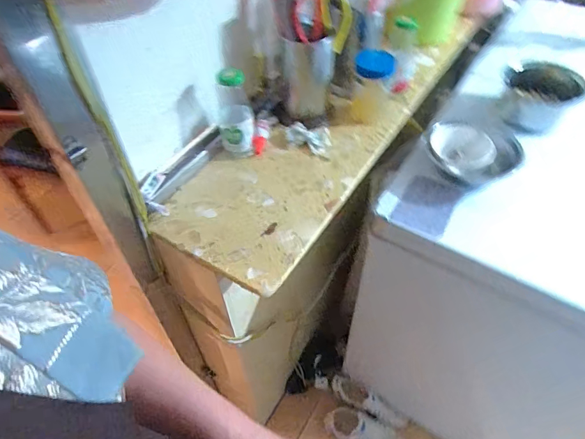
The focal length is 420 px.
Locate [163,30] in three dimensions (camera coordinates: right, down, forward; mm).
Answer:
(-183, -269, 594)

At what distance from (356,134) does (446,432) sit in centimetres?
94.0

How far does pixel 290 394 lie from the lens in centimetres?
134.5

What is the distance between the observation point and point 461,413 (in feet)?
3.898

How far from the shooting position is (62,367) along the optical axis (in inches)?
8.72

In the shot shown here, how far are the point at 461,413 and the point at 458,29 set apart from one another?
3.417 feet

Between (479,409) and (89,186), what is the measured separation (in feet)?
3.722

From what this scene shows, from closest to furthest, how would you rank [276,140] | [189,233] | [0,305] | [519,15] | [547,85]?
1. [0,305]
2. [189,233]
3. [276,140]
4. [547,85]
5. [519,15]

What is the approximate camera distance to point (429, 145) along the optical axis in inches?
31.17

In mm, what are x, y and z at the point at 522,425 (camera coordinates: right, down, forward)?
(601, 541, 1094)

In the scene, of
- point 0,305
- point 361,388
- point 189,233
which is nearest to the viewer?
point 0,305

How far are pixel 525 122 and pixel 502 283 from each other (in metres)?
0.360

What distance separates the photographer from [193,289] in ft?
2.745

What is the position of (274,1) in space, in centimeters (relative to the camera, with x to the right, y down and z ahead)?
(-2.7, -33.3, 63.7)

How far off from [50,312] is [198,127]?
0.589 metres

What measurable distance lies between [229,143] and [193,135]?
71mm

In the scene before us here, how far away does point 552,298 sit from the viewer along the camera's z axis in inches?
26.77

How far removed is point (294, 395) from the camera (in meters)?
1.337

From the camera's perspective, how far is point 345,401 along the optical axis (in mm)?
1293

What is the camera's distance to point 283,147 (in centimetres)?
78.4

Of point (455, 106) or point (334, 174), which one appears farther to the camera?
point (455, 106)

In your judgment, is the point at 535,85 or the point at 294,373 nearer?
the point at 535,85

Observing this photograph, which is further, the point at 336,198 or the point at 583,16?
the point at 583,16
